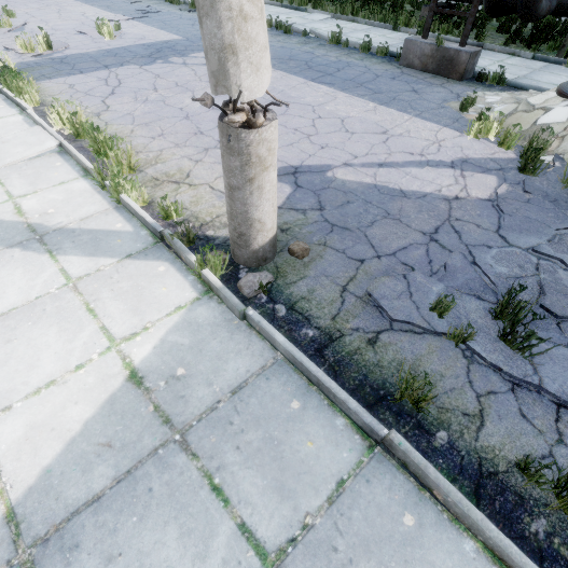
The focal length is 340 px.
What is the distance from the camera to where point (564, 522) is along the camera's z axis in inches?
83.2

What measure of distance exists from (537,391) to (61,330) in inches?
157

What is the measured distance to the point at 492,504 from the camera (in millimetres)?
2168

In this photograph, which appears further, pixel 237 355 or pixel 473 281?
pixel 473 281

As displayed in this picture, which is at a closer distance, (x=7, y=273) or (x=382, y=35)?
(x=7, y=273)

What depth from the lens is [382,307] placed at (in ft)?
10.5

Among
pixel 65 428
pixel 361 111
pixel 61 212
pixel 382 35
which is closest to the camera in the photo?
pixel 65 428

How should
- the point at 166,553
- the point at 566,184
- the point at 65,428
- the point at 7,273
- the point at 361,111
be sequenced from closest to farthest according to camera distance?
1. the point at 166,553
2. the point at 65,428
3. the point at 7,273
4. the point at 566,184
5. the point at 361,111

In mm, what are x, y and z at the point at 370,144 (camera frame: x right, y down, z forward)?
(1434, -2313, 5824)

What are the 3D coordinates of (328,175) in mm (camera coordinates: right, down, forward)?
(640, -1582, 5071)

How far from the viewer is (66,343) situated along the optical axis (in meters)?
2.91

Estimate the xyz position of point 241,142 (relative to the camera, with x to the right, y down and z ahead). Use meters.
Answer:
(-0.33, -1.10, 2.72)

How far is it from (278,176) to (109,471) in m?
4.08

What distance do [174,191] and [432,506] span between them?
436 centimetres

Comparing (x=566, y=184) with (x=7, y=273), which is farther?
(x=566, y=184)

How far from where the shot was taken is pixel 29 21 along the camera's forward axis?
12.1 meters

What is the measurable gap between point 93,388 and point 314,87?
7.65 meters

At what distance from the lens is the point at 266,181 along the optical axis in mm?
3033

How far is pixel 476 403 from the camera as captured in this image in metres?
2.65

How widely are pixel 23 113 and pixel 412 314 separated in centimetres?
758

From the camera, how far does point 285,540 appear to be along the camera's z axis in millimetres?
1999

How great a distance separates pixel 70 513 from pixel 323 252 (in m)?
3.05

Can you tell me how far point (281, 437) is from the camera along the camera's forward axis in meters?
2.42
